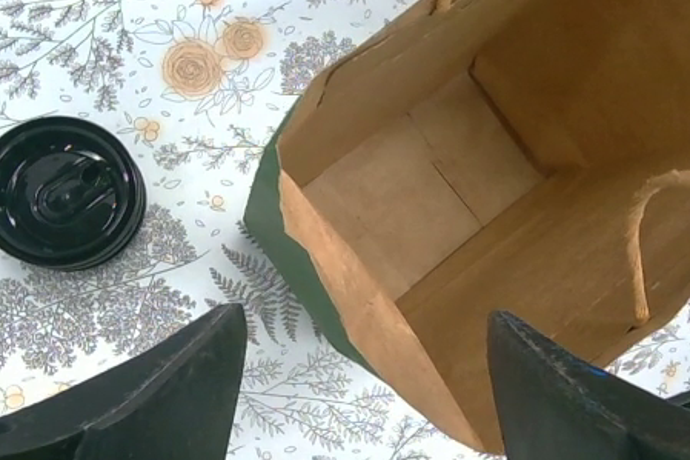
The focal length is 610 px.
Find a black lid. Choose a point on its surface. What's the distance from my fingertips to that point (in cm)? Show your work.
Where the fingertips would meet: at (363, 321), depth ≈ 14.9 cm
Black lid: at (59, 197), depth ≈ 36.3 cm
Forward = object depth − fingertip depth = 36.3 − 14.9 = 21.4 cm
Right of the fingertips ≈ -18.7 cm
Down from the fingertips ≈ -4.9 cm
Total distance = √(forward² + right² + down²) = √(21.4² + (-18.7)² + (-4.9)²) = 28.8 cm
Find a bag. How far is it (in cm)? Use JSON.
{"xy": [666, 39], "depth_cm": 28.8}
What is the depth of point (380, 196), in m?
0.436
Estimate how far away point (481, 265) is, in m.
0.362
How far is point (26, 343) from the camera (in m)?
0.385
